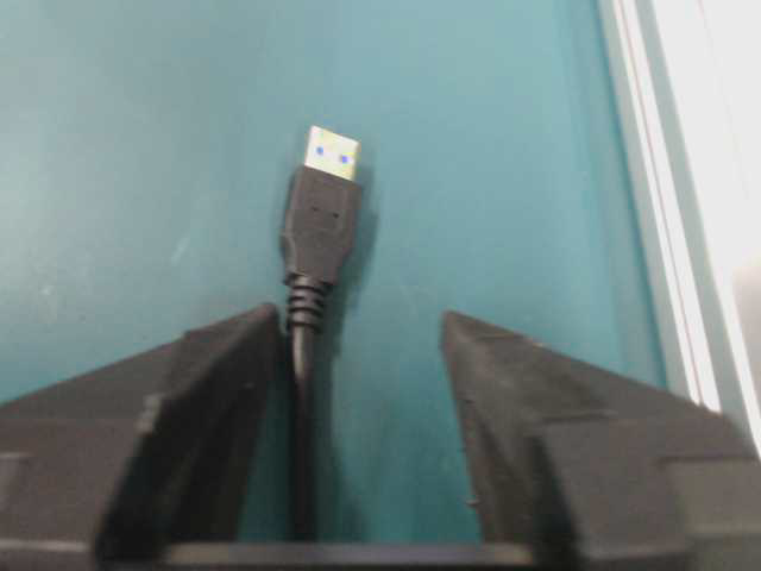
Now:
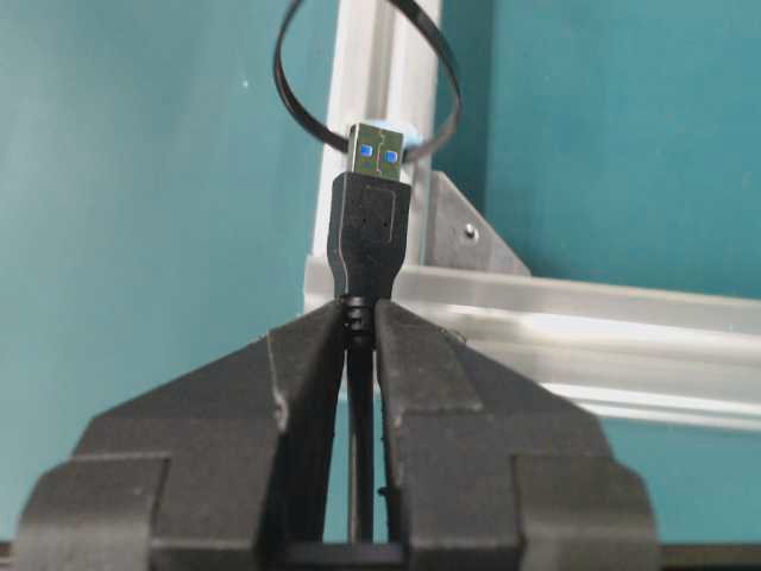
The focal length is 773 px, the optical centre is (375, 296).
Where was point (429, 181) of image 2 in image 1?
out of view
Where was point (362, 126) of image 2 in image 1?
moved
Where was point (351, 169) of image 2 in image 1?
moved
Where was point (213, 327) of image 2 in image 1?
out of view
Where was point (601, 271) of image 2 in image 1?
out of view
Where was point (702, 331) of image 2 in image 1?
out of view
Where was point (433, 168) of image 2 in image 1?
out of view
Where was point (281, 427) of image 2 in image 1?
on the gripper
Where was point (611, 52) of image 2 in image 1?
out of view
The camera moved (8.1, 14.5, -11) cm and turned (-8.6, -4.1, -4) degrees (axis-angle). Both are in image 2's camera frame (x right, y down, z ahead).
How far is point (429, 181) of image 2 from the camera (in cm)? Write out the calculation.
Match in image 1: out of view, so can't triangulate
Estimated depth ≈ 22.2 cm
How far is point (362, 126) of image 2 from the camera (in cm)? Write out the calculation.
Match in image 1: it moved, so can't triangulate
Estimated depth ≈ 15.8 cm
